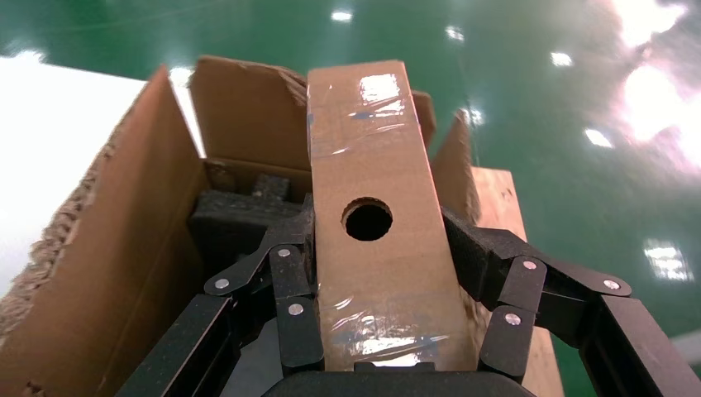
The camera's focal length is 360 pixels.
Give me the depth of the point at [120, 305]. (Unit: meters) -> 0.331 meters
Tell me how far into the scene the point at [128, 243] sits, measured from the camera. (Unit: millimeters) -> 330 millimeters
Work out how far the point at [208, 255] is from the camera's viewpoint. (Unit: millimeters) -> 503 millimeters
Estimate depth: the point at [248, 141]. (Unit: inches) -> 17.3 inches
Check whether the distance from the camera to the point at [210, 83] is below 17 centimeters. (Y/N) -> N
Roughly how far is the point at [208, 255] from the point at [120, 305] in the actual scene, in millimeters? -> 173 millimeters
